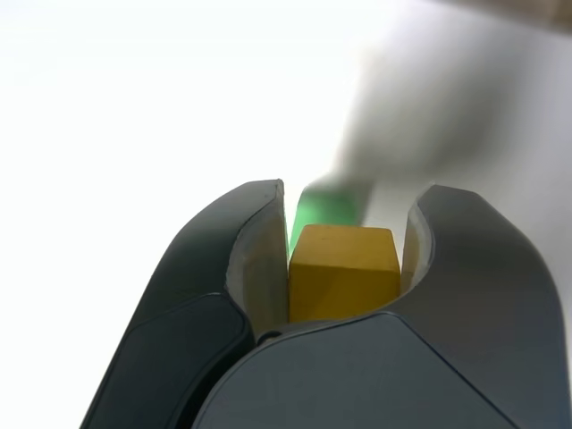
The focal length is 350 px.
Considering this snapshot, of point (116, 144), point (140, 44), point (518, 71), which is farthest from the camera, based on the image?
point (116, 144)

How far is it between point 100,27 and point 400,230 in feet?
0.882

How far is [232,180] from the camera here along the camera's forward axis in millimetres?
275

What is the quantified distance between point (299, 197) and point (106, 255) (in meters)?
0.182

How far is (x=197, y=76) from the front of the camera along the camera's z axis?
253 millimetres

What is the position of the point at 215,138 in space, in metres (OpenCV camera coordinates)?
(-0.051, -0.058, 0.266)

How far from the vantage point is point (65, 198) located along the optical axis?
0.298 metres

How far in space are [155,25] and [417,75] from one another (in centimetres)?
18.7

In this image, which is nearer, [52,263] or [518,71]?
[518,71]

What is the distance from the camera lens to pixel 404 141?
9.79 inches

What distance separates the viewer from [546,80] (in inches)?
8.87

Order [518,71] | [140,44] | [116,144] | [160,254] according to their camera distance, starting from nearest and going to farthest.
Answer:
[518,71] → [140,44] → [116,144] → [160,254]

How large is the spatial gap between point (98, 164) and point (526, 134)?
0.322 metres

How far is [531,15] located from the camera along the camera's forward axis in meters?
0.216

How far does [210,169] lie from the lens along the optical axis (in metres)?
0.274

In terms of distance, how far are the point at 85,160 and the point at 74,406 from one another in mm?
276

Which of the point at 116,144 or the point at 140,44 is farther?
the point at 116,144

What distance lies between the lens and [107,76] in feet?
0.858

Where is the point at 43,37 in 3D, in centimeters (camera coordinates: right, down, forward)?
(-18.0, -13.3, 25.9)

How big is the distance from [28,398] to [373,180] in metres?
0.433

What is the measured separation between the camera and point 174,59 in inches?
9.91

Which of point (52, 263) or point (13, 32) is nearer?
point (13, 32)

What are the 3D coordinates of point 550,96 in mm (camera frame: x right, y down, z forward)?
(177, -78, 228)
